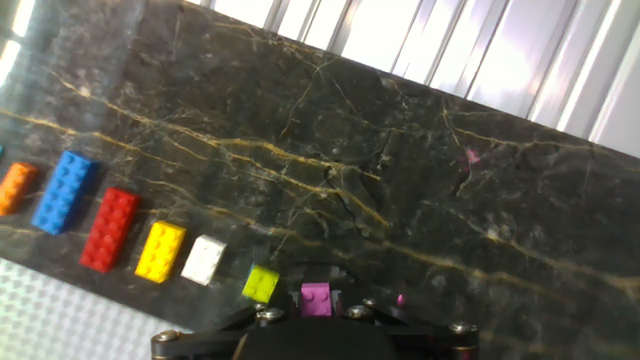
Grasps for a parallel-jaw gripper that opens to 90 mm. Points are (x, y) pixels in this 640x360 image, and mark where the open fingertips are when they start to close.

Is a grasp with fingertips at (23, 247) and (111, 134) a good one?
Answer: Yes

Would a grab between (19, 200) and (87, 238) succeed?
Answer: No

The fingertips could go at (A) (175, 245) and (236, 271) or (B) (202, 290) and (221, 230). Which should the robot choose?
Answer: B

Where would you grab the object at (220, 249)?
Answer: [[197, 201], [213, 315]]

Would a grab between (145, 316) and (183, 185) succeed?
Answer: Yes

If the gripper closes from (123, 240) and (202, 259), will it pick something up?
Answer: No

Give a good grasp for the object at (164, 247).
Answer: [[143, 284], [183, 215]]

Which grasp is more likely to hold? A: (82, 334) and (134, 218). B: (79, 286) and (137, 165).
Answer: B

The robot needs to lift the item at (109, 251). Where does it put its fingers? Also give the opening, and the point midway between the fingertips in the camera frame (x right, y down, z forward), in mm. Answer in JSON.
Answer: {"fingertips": [[83, 284], [140, 170]], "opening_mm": 76, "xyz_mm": [-125, 31, 269]}

